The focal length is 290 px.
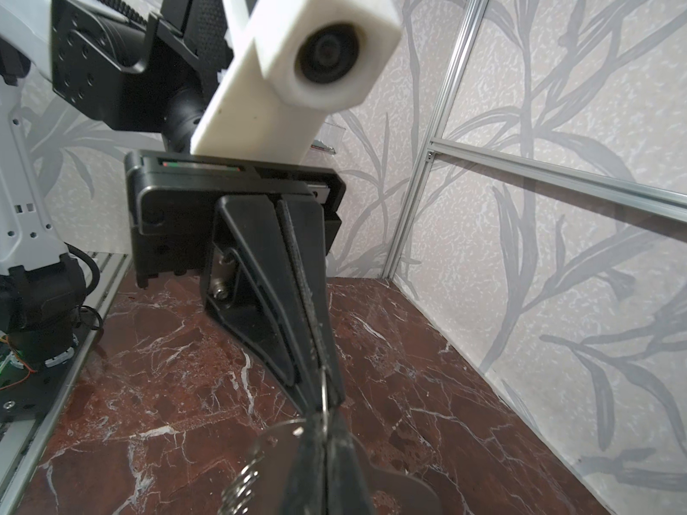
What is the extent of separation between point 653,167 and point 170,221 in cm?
62.8

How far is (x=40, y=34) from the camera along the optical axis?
17.0cm

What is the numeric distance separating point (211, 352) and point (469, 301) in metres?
0.574

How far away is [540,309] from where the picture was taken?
1.898 ft

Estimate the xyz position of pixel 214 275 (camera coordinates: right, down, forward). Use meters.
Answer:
(-0.059, 0.008, 0.127)

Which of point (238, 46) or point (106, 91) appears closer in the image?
point (238, 46)

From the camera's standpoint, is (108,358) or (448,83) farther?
(448,83)

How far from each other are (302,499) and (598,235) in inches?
24.36

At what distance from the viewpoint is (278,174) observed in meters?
0.140

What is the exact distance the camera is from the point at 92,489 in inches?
11.11

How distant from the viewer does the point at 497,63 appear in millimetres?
682

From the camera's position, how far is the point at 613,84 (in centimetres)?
50.2

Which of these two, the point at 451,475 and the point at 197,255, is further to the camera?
the point at 451,475

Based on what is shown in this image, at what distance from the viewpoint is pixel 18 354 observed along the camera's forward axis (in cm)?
34.6

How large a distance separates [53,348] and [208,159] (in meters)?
0.449

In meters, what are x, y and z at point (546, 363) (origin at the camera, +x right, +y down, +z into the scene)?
(0.370, 0.183, 0.563)

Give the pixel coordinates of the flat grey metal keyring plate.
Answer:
(402,484)

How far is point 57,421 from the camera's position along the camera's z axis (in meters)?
0.326
